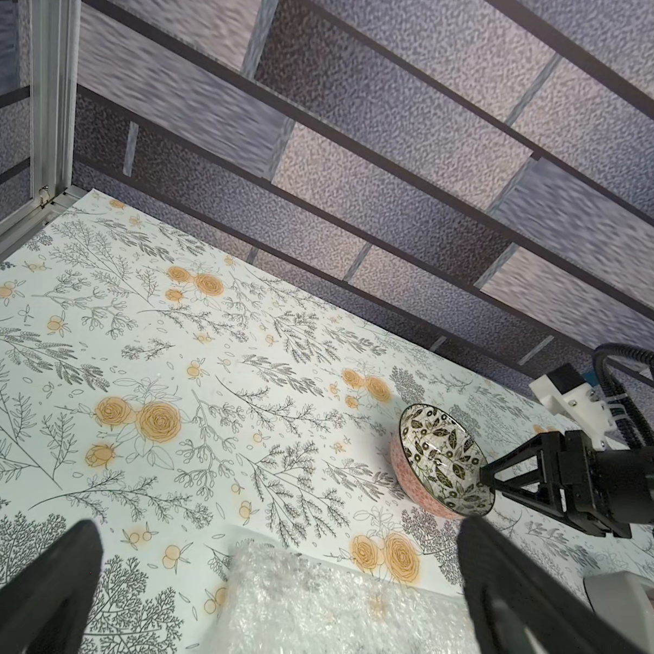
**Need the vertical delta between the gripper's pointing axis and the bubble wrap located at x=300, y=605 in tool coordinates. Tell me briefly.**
Target offset 22.1 centimeters down.

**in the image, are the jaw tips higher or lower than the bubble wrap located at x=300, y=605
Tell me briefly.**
In the image, the jaw tips appear higher than the bubble wrap located at x=300, y=605.

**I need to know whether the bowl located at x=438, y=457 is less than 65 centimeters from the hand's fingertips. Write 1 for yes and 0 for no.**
1

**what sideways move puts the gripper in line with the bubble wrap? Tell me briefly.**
For the bubble wrap: 2.0 centimeters right.

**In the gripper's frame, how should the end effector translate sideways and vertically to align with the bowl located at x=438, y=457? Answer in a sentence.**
You'd move 18.2 centimeters right and 21.9 centimeters down.

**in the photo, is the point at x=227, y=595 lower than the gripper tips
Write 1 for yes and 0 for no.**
1.

